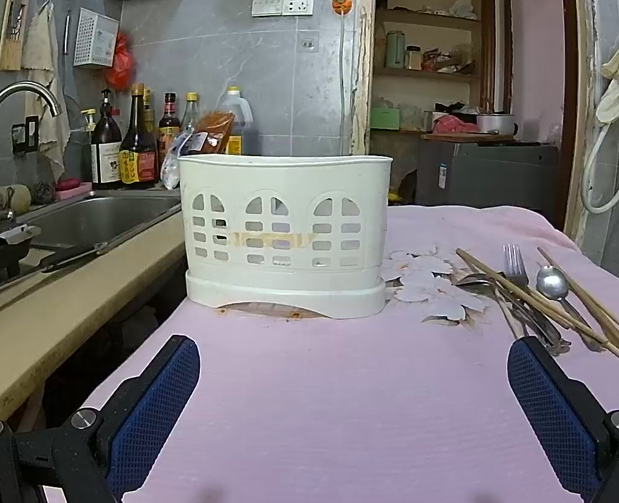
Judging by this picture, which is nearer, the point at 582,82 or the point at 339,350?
the point at 339,350

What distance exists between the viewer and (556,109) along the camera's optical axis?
127.8 centimetres

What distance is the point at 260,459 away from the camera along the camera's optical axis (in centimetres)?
16.5

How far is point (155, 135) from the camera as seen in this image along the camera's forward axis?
0.913 m

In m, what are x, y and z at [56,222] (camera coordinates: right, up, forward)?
(-0.554, 0.055, 0.673)

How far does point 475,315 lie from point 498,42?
2.204 m

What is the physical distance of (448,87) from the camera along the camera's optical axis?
6.790ft

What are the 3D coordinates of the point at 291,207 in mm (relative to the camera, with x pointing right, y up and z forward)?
(-14, 33, 284)

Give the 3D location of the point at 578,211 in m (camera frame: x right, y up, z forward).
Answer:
(0.838, 0.117, 0.943)

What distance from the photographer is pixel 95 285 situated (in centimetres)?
34.0

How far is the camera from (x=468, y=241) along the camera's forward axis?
0.501 m

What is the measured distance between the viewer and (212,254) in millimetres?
315

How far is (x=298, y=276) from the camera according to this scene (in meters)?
0.302

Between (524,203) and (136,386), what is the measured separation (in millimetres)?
1551

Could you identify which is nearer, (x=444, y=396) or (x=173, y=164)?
(x=444, y=396)

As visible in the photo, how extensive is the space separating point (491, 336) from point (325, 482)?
0.187 metres

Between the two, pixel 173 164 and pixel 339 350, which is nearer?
pixel 339 350

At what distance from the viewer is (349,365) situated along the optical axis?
0.802 feet

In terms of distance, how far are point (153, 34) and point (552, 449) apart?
1.231 meters

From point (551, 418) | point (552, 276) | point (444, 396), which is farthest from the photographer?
point (552, 276)

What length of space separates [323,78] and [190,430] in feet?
3.063

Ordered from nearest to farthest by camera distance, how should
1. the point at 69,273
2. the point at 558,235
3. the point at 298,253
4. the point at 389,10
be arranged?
the point at 298,253 < the point at 69,273 < the point at 558,235 < the point at 389,10

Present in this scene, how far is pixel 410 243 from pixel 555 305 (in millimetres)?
220
